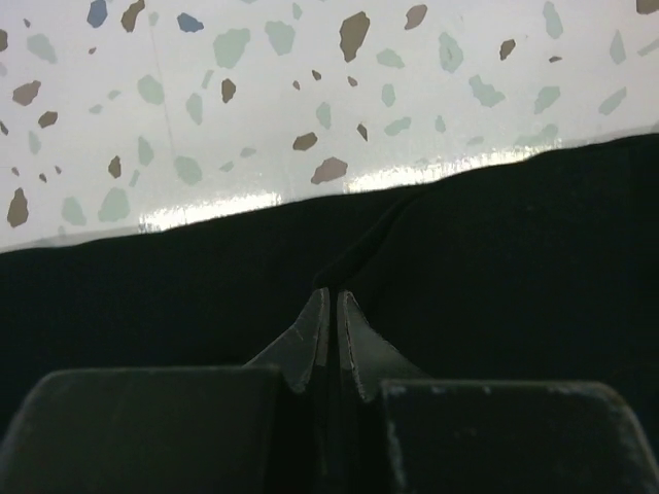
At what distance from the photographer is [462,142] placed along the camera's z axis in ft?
0.68

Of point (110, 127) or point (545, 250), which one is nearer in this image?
point (545, 250)

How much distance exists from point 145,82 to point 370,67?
0.418ft

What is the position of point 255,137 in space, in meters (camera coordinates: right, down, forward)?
(-0.045, -0.064, 0.222)

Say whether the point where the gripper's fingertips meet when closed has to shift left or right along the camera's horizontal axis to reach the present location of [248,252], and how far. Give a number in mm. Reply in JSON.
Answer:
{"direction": "left", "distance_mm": 47}

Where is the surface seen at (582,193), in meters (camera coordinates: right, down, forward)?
(0.117, -0.029, 0.193)

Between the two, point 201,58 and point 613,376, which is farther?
point 201,58

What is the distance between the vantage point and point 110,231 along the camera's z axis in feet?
0.79

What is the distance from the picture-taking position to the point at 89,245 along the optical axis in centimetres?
23.5

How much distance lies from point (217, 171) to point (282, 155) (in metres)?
0.04

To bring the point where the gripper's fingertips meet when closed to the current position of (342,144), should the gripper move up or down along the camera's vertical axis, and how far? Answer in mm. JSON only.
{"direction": "up", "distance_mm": 76}

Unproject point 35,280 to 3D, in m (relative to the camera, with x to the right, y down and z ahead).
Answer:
(-0.183, 0.016, 0.242)

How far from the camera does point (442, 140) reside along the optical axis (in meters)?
0.21

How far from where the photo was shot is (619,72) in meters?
0.19

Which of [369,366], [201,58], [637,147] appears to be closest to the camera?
[369,366]

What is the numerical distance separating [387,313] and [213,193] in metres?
0.12

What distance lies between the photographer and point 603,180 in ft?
0.63

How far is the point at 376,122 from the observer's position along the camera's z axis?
0.694 ft

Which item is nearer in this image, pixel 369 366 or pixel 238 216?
pixel 369 366

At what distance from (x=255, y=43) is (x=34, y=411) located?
0.734ft

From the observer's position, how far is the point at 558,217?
194mm

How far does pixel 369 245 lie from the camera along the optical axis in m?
0.21

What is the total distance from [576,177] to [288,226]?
0.14 meters

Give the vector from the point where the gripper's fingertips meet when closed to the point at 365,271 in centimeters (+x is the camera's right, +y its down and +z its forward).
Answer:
(1.6, -0.9, 6.2)

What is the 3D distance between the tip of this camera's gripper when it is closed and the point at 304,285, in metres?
0.07

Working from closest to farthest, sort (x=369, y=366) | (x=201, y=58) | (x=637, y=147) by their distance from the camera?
(x=369, y=366), (x=637, y=147), (x=201, y=58)
